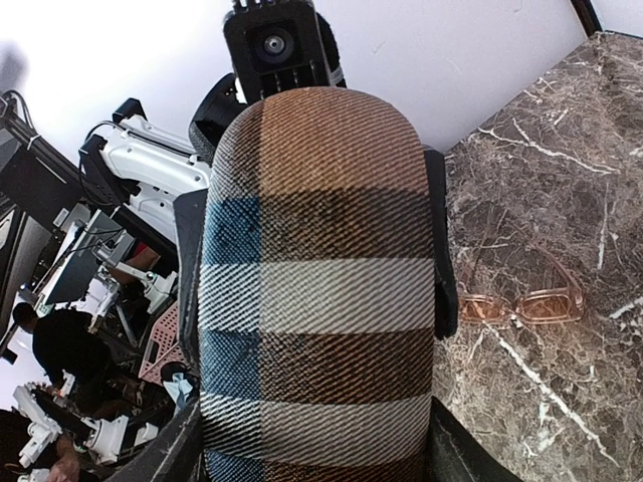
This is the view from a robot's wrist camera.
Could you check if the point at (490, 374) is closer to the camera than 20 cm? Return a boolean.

false

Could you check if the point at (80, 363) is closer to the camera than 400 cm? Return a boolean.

true

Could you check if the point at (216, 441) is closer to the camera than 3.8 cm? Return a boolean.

false

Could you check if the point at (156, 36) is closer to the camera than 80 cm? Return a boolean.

true

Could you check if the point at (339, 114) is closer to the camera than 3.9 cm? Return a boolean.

false

